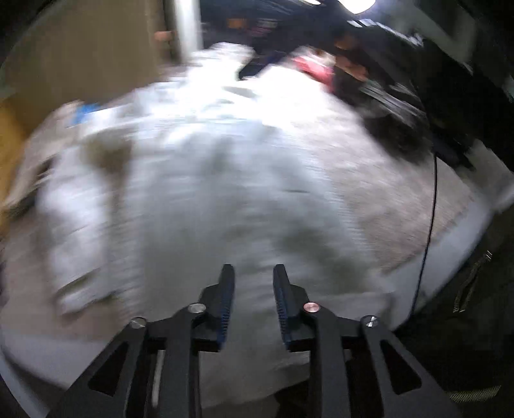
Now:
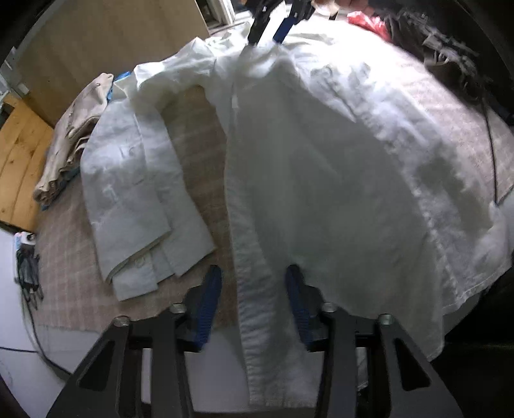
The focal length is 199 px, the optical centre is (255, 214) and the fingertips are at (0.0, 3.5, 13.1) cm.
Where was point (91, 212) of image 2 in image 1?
[46, 241]
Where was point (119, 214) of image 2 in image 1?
[66, 249]
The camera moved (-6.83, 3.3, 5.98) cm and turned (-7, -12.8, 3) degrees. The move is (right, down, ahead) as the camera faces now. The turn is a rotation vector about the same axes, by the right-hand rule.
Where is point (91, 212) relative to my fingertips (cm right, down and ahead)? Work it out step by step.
Same point in image 1: (46, 241)
Lens distortion: too large to triangulate
Estimated depth ~ 15.7 cm
Right of the camera ~ -17.5 cm
Down from the camera ~ -0.2 cm
From the fingertips = (right, down, depth) - fingertips = (-17.5, -0.2, 15.7) - (0.0, 3.5, 13.1) = (-17.5, -3.7, 2.6) cm
Is that point where the fingertips would close? no
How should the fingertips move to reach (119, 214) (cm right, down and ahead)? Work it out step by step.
Same point in image 1: (66, 249)
Lens distortion: too large to triangulate
Estimated depth ~ 14.8 cm
Right of the camera ~ -12.2 cm
Down from the camera ~ 0.0 cm
From the fingertips = (right, down, depth) - fingertips = (-12.2, 0.0, 14.8) - (0.0, 3.5, 13.1) = (-12.2, -3.5, 1.7) cm
Is that point where the fingertips would close? no
